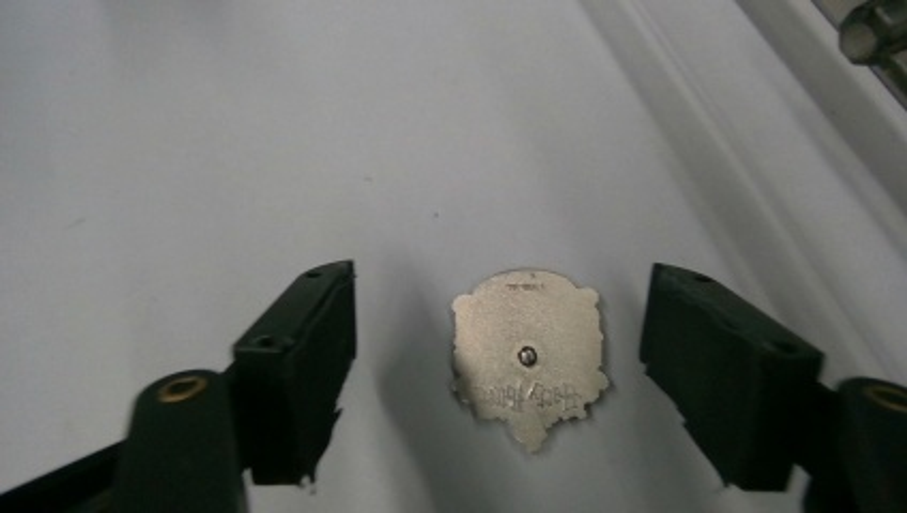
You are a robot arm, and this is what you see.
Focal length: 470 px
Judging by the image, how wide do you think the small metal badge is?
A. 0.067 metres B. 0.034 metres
B
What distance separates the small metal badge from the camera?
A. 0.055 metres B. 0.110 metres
B
